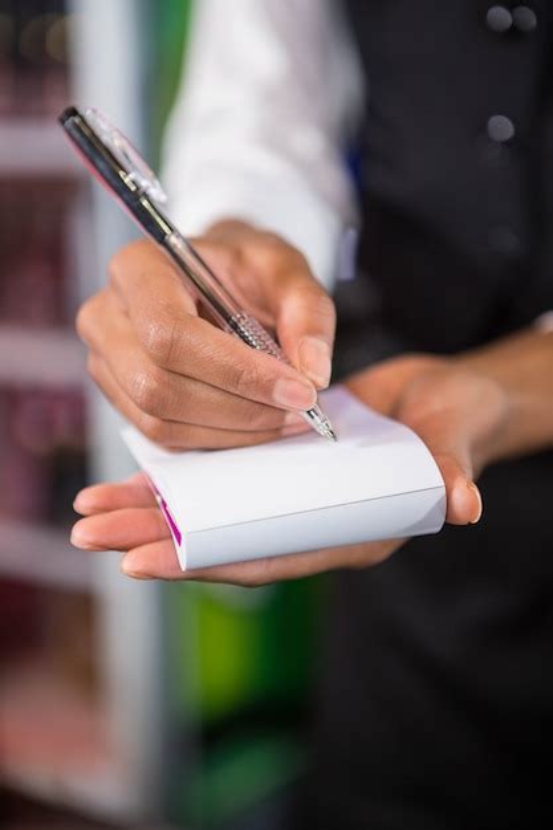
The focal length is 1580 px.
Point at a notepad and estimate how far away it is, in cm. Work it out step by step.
Pixel: (296, 489)
Opposite edges: (161, 503), (439, 474)
Apparent span = √((439 - 161)² + (503 - 474)²) = 280 px
Real span ≈ 8.4 cm
Depth = focal length × real span / apparent span = 1580 × 8.4 / 280 = 47.4 cm
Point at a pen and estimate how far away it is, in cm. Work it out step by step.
Pixel: (165, 234)
Opposite edges: (69, 109), (334, 440)
Apparent span = √((334 - 69)² + (440 - 109)²) = 424 px
Real span ≈ 13.8 cm
Depth = focal length × real span / apparent span = 1580 × 13.8 / 424 = 51.4 cm
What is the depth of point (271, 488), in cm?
47.3
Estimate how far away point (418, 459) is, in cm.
48.3
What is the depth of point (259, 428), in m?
0.50
